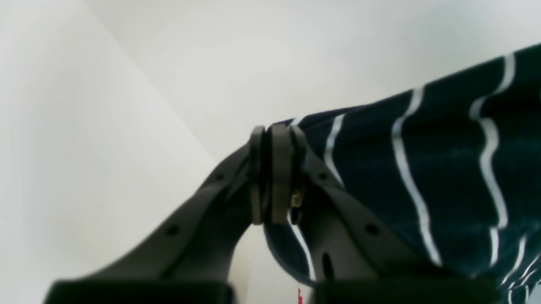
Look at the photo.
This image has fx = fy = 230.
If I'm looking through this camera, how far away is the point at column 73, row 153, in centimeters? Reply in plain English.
From where the picture was taken, the point at column 73, row 153 is about 41.2 cm away.
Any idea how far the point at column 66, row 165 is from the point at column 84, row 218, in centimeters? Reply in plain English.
As the crow flies, the point at column 66, row 165 to the point at column 84, row 218 is 10.2 cm.
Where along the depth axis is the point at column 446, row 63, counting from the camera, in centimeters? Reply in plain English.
The distance from the camera to the point at column 446, row 63 comes out to 46.3 cm.
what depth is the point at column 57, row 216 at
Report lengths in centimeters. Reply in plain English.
The point at column 57, row 216 has a depth from the camera of 39.5 cm.
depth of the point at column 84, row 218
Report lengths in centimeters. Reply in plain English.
The camera is separated from the point at column 84, row 218 by 42.2 cm.
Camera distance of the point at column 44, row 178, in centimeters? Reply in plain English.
As far as I can tell, the point at column 44, row 178 is 38.5 cm from the camera.
